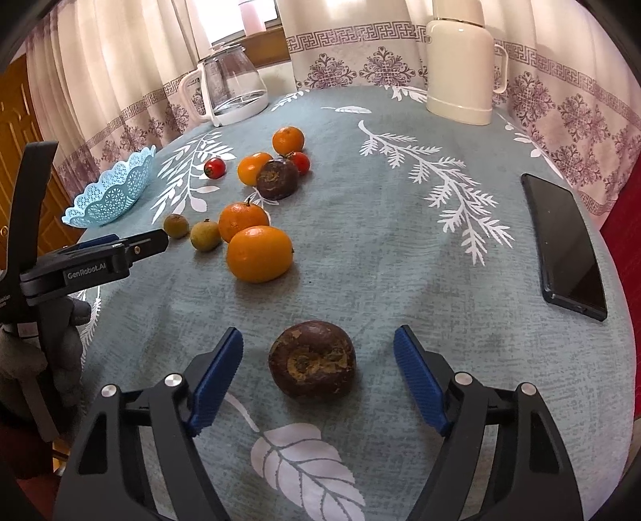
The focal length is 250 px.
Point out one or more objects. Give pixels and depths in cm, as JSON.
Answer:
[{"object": "dark fruit", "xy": [313, 361], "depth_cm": 10.4}]

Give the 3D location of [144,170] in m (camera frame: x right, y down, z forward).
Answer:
(-0.265, -0.143, 0.290)

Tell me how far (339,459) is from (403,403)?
0.042m

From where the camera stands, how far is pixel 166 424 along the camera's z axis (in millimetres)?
48

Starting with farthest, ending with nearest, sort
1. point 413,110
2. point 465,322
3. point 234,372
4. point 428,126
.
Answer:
point 413,110
point 428,126
point 465,322
point 234,372

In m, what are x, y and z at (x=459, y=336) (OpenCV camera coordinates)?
(0.080, 0.041, 0.118)

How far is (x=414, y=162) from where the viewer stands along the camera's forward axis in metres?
0.233

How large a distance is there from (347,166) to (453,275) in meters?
0.162

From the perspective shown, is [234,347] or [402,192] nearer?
[234,347]

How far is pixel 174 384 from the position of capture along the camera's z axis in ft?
0.213

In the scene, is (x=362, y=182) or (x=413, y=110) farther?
(x=413, y=110)

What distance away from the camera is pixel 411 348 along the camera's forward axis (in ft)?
0.306

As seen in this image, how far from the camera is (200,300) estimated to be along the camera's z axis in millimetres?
165

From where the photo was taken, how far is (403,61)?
0.424 metres

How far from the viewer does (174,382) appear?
0.215 feet

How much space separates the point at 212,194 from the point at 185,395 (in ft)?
0.828

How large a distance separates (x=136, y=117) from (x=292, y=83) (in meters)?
0.633

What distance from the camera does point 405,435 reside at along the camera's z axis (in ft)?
0.299
